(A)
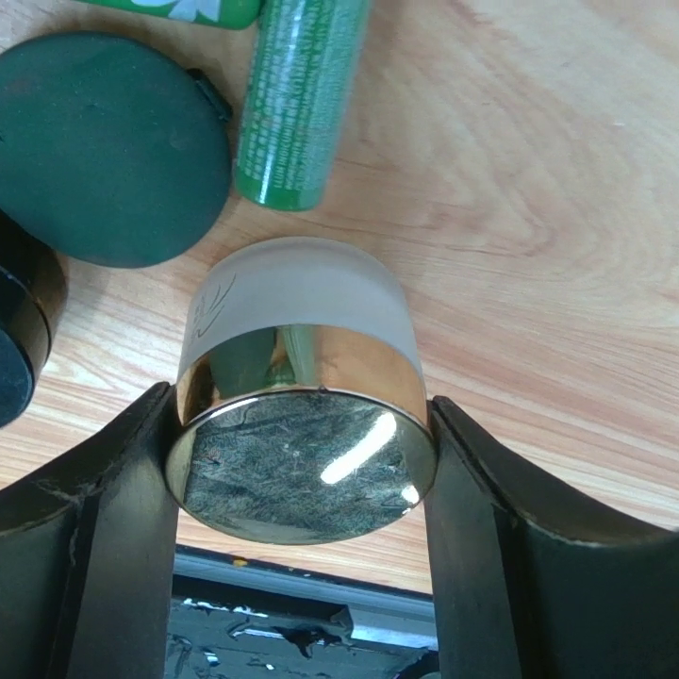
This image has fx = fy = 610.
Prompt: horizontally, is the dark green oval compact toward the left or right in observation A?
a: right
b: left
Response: b

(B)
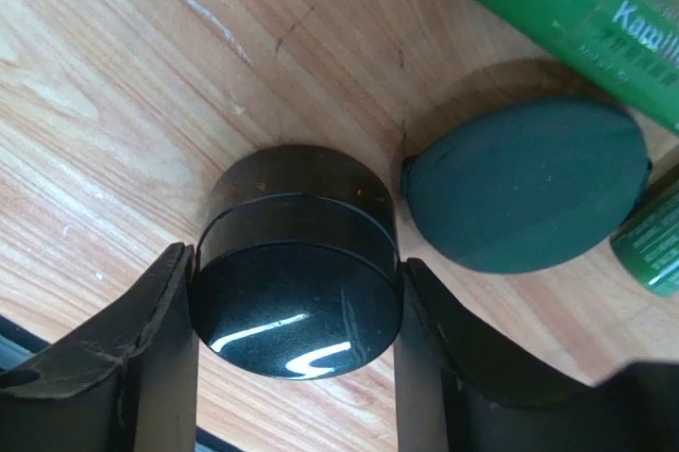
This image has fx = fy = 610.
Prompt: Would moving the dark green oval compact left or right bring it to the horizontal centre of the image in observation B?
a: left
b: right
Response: a

